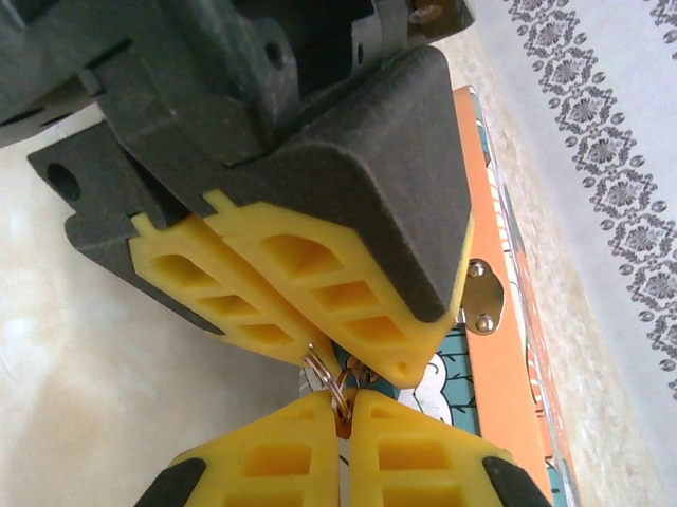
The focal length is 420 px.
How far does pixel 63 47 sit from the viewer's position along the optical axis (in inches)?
1.61

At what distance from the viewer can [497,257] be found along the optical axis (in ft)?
0.395

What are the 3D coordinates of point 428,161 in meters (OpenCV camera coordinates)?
(0.014, -0.015, 0.063)

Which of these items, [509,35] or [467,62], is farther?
[509,35]

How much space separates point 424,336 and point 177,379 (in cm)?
11.8

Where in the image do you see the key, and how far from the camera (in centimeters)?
[343,401], 8.4 centimeters

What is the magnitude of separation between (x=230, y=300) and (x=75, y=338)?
9.2cm

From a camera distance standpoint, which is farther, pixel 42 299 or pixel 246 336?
pixel 42 299

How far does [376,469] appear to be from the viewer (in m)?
0.061

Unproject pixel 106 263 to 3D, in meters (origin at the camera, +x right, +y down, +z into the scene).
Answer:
(-0.040, 0.001, 0.070)

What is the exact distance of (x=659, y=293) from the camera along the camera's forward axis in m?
0.489

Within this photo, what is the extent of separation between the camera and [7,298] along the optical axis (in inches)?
5.12

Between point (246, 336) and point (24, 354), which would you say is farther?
point (24, 354)

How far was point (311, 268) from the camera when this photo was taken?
64mm

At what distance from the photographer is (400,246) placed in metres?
0.053

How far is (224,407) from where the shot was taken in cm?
16.4

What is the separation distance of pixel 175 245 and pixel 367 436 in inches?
1.75

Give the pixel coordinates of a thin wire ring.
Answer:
[321, 372]

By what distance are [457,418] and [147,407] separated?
0.106m
